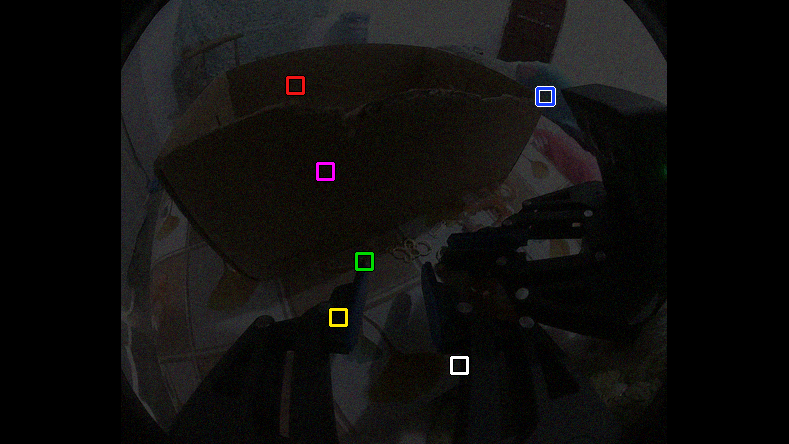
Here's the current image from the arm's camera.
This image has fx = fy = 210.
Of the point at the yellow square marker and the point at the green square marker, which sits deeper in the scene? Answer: the point at the green square marker
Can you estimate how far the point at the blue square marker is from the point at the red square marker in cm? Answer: 57.2 cm
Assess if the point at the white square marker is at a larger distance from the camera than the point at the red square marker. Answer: no
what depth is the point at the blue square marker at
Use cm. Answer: 37.8 cm
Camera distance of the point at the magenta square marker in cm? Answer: 8.5 cm
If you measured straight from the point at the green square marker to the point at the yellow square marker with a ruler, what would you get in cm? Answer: 7.2 cm
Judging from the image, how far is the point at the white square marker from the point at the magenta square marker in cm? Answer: 13.6 cm
